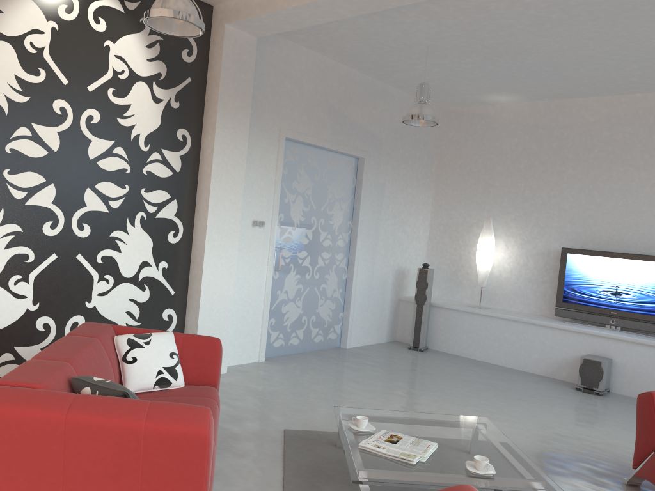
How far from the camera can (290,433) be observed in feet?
13.5

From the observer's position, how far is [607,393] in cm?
627

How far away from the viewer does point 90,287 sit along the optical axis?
4.68 m

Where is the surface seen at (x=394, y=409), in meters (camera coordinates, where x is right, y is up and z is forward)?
(0.59, -1.43, 4.95)

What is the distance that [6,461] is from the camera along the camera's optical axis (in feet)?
7.41

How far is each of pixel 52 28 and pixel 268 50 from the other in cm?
222

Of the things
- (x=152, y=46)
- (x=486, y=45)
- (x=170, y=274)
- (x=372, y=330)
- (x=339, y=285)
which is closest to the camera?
(x=152, y=46)

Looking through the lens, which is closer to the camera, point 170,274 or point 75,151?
point 75,151

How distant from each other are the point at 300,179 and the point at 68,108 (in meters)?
2.77

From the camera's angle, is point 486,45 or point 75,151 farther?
point 486,45

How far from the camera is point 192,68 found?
17.1 ft

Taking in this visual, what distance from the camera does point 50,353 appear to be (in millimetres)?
2905

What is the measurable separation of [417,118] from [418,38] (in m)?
0.79

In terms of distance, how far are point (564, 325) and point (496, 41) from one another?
11.1ft

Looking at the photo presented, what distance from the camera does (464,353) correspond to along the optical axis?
24.7ft

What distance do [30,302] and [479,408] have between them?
3928 millimetres

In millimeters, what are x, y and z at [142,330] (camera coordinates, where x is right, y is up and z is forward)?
(-1255, -581, 3858)

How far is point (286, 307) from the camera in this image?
6577 millimetres

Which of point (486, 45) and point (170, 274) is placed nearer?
point (170, 274)

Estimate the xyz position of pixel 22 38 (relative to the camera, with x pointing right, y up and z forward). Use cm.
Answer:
(-222, 151, 412)

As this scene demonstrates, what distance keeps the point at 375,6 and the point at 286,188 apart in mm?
2439

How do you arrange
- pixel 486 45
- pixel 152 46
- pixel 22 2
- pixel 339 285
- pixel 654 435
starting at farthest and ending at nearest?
pixel 339 285
pixel 486 45
pixel 152 46
pixel 22 2
pixel 654 435

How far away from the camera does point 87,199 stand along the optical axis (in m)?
4.59
